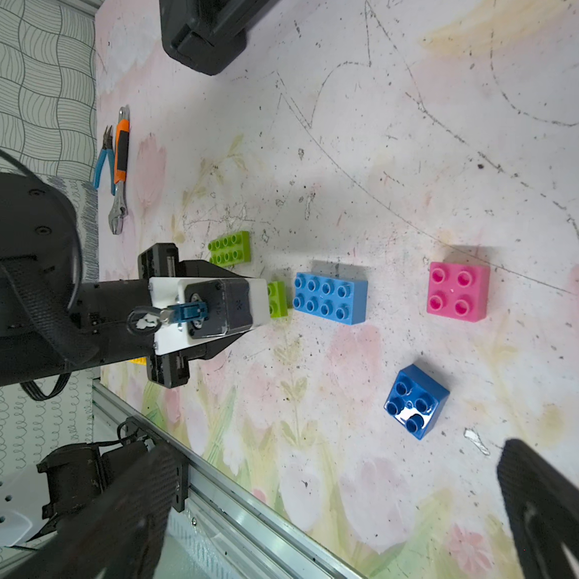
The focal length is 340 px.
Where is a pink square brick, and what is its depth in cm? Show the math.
Location: (456, 283)
Edge pixels: (428, 289), (487, 295)
Size in pixels = sqrt((487 - 428)**2 + (295 - 289)**2) = 59 px
Physical size ~ 3.5 cm
Depth = focal length * physical size / size in pixels = 340 * 3.5 / 59 = 20.2 cm
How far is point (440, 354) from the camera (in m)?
0.237
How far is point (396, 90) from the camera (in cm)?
25.5
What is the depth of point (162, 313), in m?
0.224
